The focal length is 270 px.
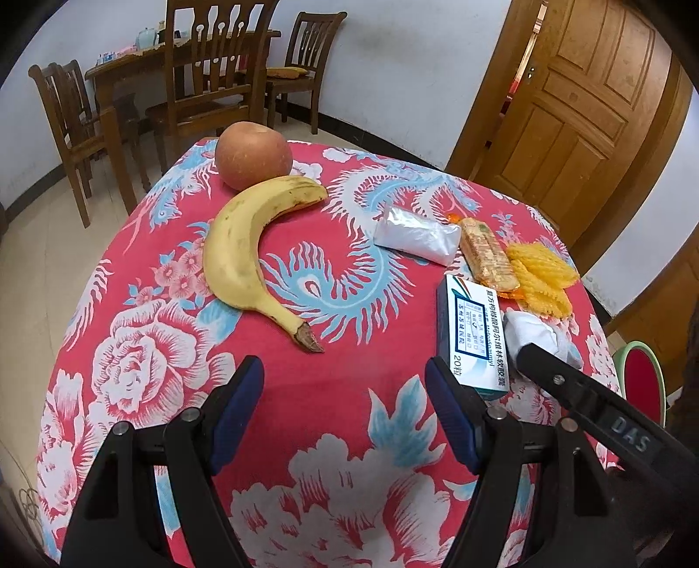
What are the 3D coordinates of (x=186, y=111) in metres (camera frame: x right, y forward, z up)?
(-0.576, 0.675, 0.640)

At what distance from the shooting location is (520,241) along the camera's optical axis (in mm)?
294

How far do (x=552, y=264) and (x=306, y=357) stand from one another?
280 millimetres

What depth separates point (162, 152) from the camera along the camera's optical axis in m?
0.96

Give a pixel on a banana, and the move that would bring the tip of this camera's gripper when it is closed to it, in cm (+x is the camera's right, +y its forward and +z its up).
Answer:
(245, 258), offset (-6.3, 2.6, 5.4)

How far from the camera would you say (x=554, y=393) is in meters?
0.10

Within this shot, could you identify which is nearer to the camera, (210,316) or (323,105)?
(210,316)

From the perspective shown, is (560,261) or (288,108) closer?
(560,261)

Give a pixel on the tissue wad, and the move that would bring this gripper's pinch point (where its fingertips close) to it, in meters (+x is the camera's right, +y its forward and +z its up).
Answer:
[538,332], offset (0.129, 0.017, 0.006)

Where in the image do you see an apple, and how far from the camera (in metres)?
(254, 155), 0.200 metres

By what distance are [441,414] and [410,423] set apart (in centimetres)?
5.6

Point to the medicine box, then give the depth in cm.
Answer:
(474,332), 16.7 cm

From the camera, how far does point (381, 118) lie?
137.4 centimetres

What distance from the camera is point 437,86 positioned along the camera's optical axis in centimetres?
104.3

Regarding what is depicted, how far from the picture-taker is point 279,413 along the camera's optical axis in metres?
0.13

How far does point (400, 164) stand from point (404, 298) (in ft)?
0.76

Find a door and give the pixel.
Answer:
(581,109)

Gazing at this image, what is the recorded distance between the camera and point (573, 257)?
1.09 m

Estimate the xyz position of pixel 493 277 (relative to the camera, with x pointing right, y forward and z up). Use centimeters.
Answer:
(13.0, 21.4, 1.2)

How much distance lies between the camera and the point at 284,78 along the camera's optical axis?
3.873 feet

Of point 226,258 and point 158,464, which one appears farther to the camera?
point 226,258

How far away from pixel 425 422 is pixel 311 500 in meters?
0.08
